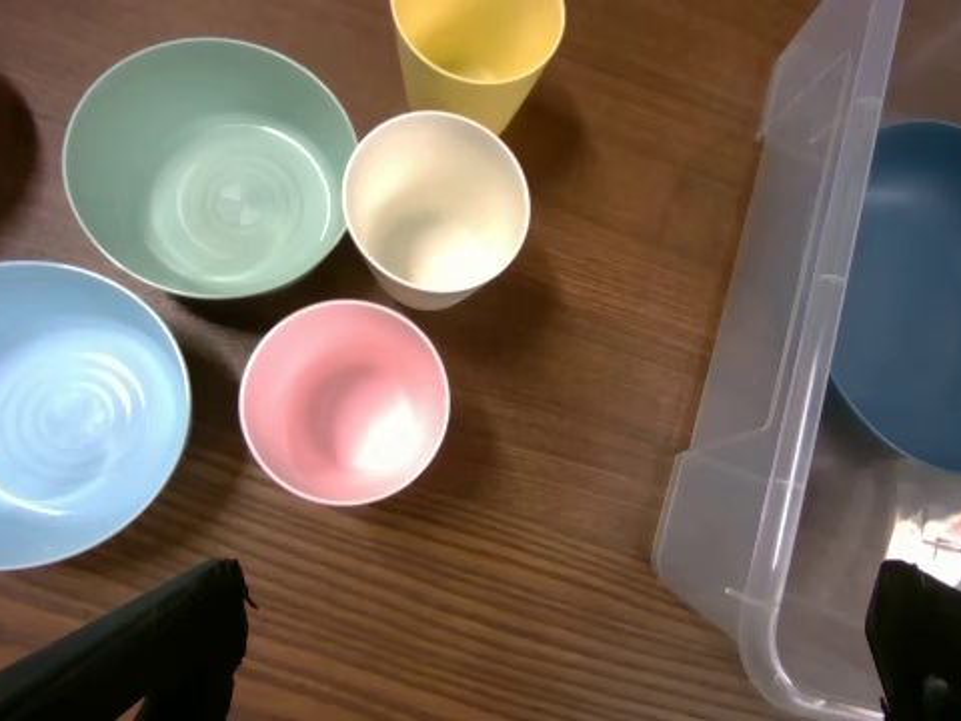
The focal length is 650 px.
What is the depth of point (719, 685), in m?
0.349
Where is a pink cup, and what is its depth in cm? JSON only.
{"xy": [345, 387], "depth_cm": 31.4}
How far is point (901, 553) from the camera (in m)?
0.387
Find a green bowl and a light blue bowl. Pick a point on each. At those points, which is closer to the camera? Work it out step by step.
Green bowl: at (211, 137), depth ≈ 32.3 cm
Light blue bowl: at (55, 389), depth ≈ 29.2 cm
Depths: 29.2 < 32.3
Closer to the camera: light blue bowl
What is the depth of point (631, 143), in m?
0.385
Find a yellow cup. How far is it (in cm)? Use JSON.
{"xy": [477, 43], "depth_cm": 34.9}
